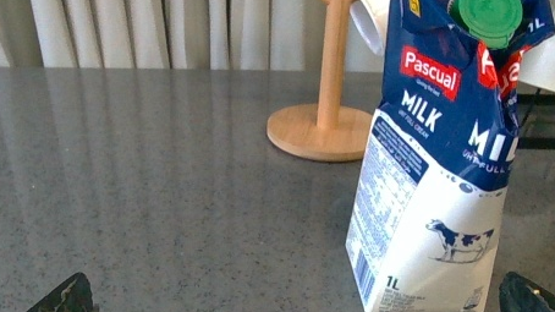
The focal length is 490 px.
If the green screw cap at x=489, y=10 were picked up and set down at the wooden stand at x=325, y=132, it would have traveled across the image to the left.
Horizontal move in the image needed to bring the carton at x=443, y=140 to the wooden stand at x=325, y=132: left.
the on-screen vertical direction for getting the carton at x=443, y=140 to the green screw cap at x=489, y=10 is up
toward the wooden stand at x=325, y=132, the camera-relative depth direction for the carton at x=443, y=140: farther
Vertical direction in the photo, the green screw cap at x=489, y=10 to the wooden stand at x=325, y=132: down.
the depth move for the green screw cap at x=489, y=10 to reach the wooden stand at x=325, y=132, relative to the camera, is farther
